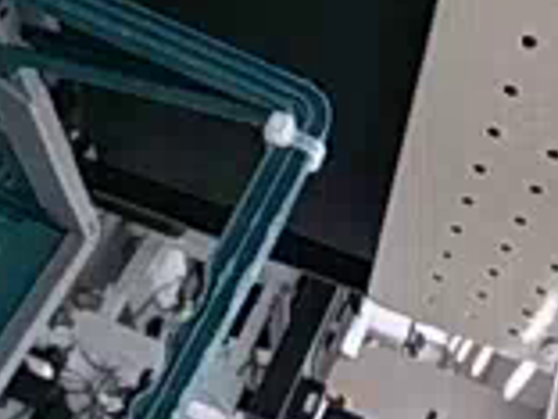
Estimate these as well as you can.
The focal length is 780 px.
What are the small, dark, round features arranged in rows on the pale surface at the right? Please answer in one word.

Holes

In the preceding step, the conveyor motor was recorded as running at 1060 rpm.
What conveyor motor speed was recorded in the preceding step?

1060 rpm

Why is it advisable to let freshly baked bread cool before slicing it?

Cooling allows the crumb to set, so that the bread slices cleanly without becoming gummy.

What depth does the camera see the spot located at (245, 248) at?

19.7 centimetres.

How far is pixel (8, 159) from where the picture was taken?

33.0 centimetres.

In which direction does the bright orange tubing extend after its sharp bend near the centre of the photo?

The bent tubing is teal rather than orange, and it extends towards the lower left after the bend.

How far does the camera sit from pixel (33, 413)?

213.6 centimetres.

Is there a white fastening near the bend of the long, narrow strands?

Yes, a white fastening is visible near the bend.

